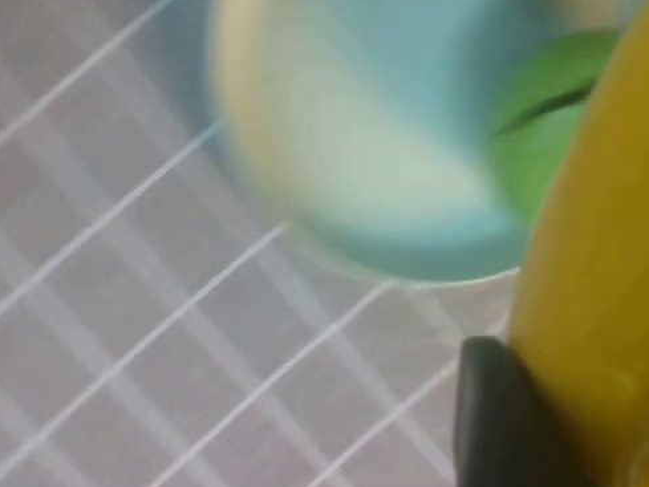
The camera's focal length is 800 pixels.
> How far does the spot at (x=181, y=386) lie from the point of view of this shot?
33.6 cm
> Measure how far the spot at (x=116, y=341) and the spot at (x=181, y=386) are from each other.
3.3 cm
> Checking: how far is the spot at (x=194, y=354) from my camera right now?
33.5 cm
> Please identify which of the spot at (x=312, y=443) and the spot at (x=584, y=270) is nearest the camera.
the spot at (x=584, y=270)
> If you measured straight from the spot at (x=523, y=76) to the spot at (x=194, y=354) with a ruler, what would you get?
17.1 cm
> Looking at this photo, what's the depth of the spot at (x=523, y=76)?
29.5 cm
